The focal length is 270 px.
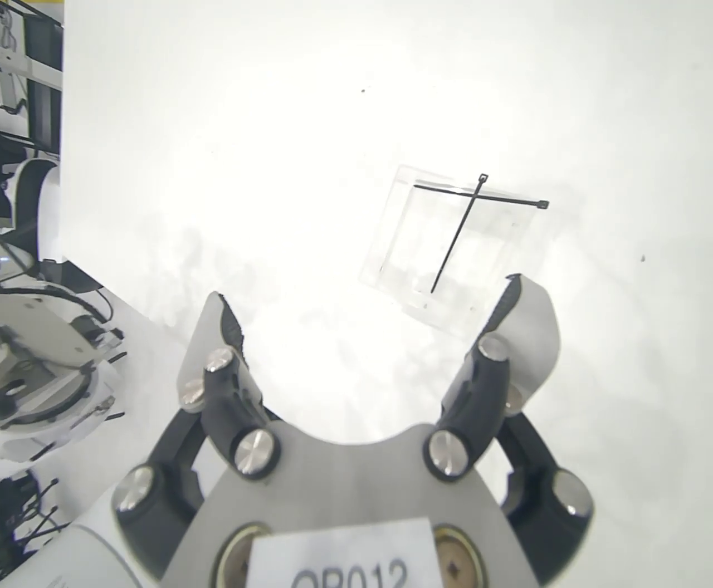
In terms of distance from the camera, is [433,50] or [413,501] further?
[433,50]

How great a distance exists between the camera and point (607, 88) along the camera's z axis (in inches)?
6.30

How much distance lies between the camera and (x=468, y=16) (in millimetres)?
183

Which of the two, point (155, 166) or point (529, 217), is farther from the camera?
point (155, 166)

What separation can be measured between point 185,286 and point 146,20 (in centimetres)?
34.7

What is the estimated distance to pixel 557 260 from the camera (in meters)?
0.183

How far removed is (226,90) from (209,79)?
3.3 centimetres

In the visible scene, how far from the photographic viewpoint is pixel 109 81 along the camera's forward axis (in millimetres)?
362

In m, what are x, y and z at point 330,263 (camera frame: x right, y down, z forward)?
(-0.029, -0.018, 0.254)

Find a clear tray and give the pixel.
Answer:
(389,245)

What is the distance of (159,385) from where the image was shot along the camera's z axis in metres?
1.602

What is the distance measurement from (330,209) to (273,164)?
0.086 meters

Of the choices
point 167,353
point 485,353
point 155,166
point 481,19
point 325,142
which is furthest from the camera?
point 167,353

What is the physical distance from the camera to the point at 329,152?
241mm

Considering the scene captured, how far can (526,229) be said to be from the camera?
18.7cm

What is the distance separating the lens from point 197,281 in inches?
13.21

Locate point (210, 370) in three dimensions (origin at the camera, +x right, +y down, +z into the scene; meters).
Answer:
(-0.048, 0.028, 0.079)

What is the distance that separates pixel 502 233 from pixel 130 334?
2195 millimetres
